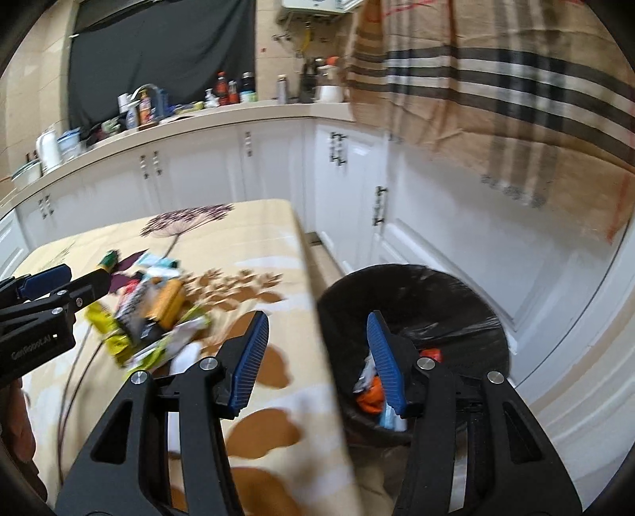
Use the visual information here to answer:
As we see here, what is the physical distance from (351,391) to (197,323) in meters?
0.237

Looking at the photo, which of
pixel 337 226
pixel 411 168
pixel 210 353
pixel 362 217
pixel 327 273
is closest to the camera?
pixel 210 353

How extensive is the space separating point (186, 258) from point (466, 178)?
0.461 metres

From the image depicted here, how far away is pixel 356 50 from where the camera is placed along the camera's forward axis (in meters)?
0.409

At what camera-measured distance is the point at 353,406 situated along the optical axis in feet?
0.952

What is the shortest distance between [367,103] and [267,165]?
0.693 meters

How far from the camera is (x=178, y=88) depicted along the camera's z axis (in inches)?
43.99

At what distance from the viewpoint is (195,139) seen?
890 mm

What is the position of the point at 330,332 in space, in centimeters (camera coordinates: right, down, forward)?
(1.6, 10.5, 32.2)

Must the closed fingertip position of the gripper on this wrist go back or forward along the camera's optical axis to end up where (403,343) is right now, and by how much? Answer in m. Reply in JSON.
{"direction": "back", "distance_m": 0.039}

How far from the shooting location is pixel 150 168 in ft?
2.863

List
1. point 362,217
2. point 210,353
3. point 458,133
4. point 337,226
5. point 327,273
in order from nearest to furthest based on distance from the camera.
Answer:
point 210,353 → point 458,133 → point 362,217 → point 337,226 → point 327,273

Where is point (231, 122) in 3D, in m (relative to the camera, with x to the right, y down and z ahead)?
(-0.372, -0.573, 0.890)

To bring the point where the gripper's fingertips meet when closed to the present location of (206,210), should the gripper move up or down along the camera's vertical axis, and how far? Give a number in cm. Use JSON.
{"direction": "up", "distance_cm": 11.3}

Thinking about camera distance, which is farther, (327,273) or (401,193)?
(327,273)

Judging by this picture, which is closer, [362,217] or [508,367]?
[508,367]

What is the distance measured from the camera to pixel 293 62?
121.4 centimetres

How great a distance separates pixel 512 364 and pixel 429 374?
42.3 centimetres

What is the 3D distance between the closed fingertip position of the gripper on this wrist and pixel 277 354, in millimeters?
64

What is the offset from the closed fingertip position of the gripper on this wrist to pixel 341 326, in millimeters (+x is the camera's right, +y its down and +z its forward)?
(32, 68, 219)

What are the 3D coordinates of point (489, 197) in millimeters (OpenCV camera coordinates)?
(283, -97, 326)

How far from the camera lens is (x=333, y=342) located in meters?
0.324

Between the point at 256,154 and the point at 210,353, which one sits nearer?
the point at 210,353

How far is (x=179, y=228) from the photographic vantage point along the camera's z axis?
1.106ft

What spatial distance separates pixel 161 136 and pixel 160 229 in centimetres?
78.2

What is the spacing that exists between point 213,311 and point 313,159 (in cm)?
106.5

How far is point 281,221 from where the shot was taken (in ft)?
1.127
